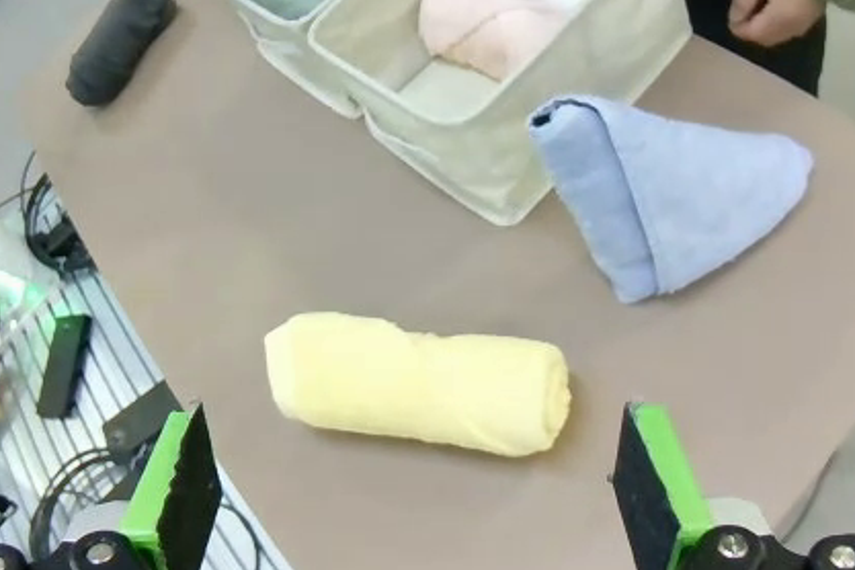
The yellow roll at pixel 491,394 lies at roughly 49 cm from the camera.
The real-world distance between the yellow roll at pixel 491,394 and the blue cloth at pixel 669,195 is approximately 18 cm.
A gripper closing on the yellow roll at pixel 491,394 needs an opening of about 8 cm.
